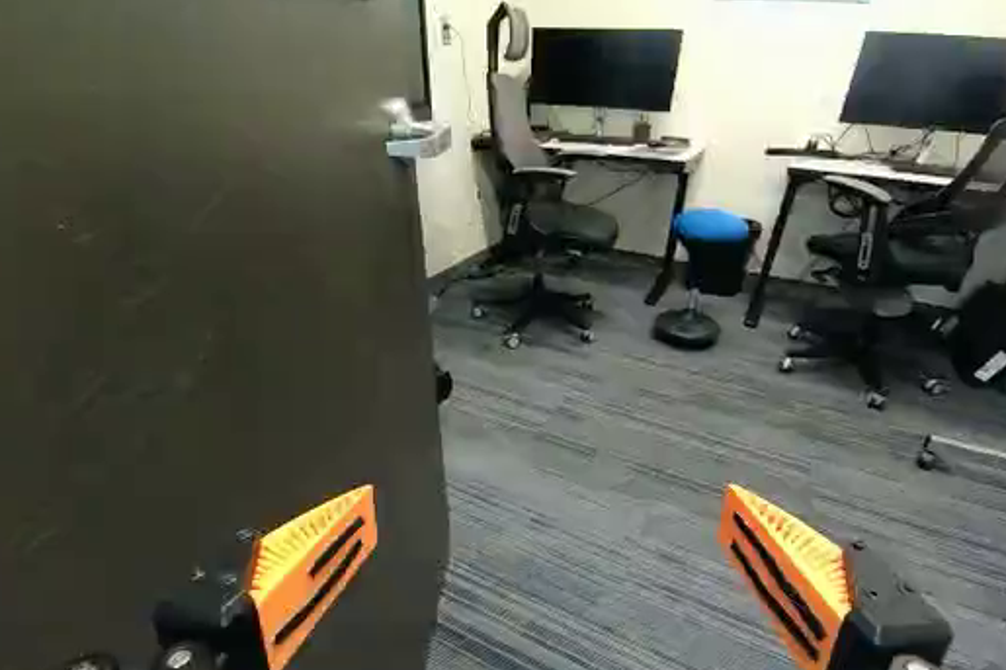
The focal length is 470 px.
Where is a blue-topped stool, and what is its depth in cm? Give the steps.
Location: (719, 239)
Edge pixels: (676, 347), (723, 210)
Size in the image = sqrt((723 - 676)^2 + (347 - 210)^2) = 145 px
Physical size ≈ 62.7 cm
Distance from the camera = focal length * physical size / size in the image = 470 * 62.7 / 145 = 203.2 cm
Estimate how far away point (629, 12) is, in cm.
250.2
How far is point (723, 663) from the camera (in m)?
1.050
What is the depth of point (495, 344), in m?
2.231
